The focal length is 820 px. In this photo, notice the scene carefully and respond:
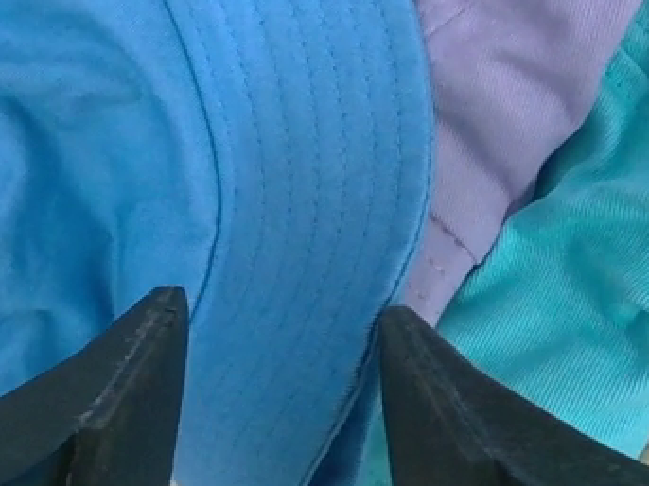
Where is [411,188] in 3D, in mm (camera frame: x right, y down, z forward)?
(15, -10, 147)

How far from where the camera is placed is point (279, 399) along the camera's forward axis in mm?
162

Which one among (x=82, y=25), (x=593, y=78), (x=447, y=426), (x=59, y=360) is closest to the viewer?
(x=447, y=426)

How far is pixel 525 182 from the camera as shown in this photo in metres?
0.162

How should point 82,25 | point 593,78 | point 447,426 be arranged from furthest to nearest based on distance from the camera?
1. point 82,25
2. point 593,78
3. point 447,426

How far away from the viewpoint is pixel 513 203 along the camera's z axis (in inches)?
6.50

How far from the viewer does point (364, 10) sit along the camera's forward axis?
0.472 ft

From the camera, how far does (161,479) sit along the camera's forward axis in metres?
0.131

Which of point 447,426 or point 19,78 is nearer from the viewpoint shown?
point 447,426

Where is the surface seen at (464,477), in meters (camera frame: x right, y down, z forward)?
(0.014, 0.024, 0.084)

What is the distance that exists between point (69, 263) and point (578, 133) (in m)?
0.117

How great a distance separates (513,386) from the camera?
161mm

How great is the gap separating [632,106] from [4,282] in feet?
0.445

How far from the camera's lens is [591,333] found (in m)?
0.160

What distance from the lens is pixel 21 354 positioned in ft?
0.620

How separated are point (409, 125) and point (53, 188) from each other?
89mm

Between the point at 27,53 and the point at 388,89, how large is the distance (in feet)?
0.277

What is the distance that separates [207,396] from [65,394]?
76 mm

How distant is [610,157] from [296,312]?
6.5 centimetres

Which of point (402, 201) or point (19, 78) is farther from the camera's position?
point (19, 78)

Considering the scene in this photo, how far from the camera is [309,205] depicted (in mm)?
154

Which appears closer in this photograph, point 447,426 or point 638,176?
point 447,426

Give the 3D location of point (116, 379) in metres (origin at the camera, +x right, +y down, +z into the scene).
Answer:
(-0.026, 0.017, 0.101)
